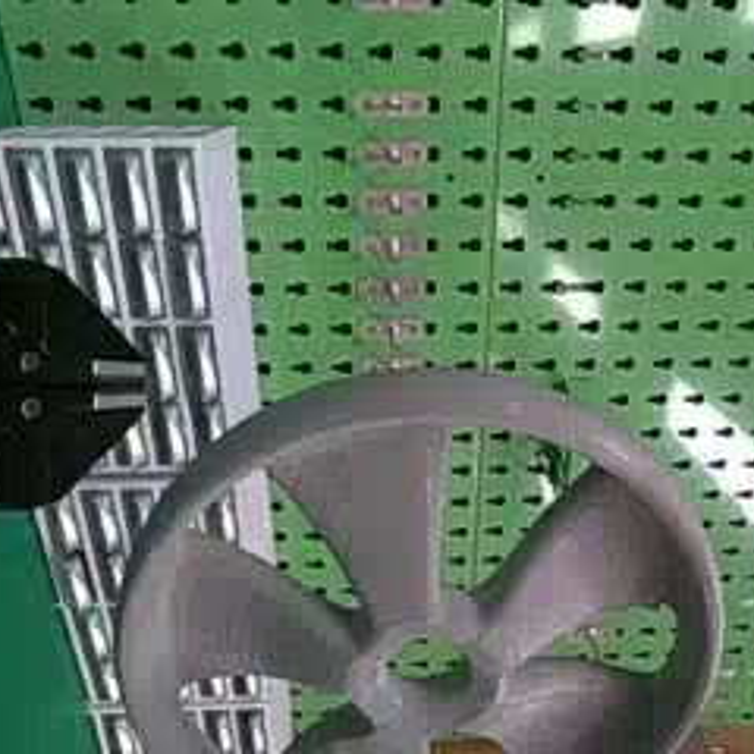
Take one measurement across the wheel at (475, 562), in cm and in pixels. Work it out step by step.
Real size ≈ 25.8 cm
Endpoints: (133, 562), (714, 562)
Size in pixels = 714 - 133 = 581 px
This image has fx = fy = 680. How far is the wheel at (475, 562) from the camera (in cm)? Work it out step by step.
Distance = focal length · real size / size in pixels = 680 · 25.8 / 581 = 30.2 cm
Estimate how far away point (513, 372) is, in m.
0.84
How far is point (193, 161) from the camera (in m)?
0.58
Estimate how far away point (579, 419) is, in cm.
28.5
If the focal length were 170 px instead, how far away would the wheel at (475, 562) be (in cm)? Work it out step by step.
Distance = focal length · real size / size in pixels = 170 · 25.8 / 581 = 7.5 cm
